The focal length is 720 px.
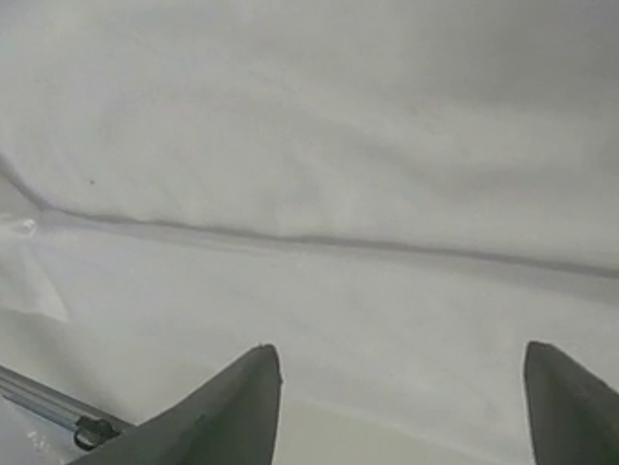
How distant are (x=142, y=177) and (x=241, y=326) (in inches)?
3.54

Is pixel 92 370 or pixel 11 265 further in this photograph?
pixel 92 370

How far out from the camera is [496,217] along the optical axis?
0.732 feet

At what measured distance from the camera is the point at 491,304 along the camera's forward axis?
24.9 centimetres

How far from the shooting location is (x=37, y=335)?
0.59 m

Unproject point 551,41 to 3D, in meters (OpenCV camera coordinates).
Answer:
(0.063, -0.050, 0.177)

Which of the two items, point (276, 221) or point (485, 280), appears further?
point (276, 221)

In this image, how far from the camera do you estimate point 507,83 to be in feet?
0.63

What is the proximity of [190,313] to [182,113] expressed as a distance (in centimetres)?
13.8

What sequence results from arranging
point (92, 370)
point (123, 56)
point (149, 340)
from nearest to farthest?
1. point (123, 56)
2. point (149, 340)
3. point (92, 370)

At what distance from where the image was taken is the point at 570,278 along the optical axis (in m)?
0.22

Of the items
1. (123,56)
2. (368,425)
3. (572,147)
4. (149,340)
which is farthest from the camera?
(149,340)

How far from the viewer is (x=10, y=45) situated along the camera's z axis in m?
0.32

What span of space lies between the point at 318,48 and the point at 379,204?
0.06m

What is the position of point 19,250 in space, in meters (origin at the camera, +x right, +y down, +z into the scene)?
(-0.176, 0.012, 0.450)

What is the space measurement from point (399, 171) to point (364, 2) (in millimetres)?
58

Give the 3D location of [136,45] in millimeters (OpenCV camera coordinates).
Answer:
(-64, -70, 275)

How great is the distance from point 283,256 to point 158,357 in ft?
0.64

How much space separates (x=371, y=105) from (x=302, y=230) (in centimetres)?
7.7

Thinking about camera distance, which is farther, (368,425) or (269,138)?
(368,425)

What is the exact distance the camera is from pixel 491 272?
0.24m

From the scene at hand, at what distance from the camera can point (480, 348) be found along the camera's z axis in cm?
26.7

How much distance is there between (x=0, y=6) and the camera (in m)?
0.31
